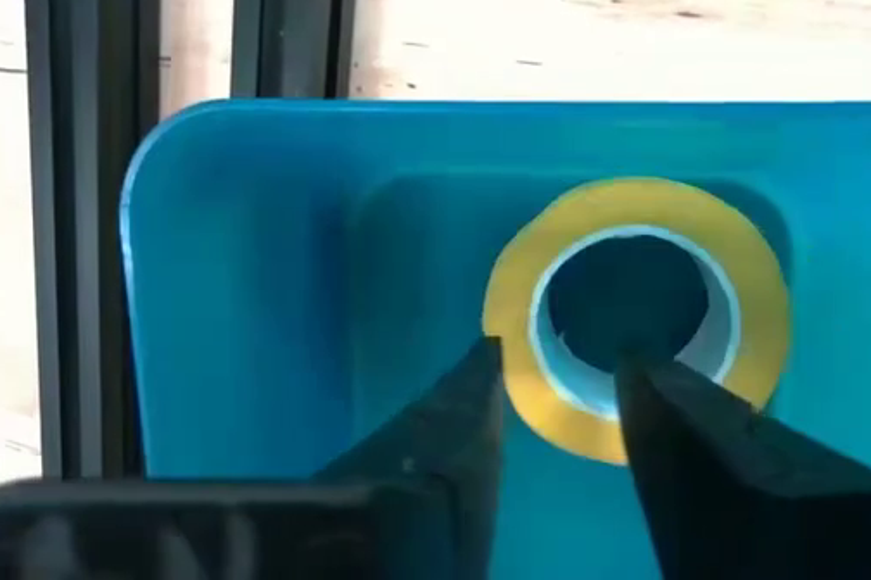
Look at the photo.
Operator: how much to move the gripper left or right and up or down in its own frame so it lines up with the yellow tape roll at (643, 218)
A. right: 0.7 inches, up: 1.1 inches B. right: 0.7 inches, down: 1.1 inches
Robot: A
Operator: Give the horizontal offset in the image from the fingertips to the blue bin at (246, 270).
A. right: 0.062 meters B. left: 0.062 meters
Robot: B
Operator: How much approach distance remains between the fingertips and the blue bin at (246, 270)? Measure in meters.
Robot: 0.008 meters
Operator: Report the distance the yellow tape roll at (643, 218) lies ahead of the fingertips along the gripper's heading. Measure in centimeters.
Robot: 1.1 centimeters
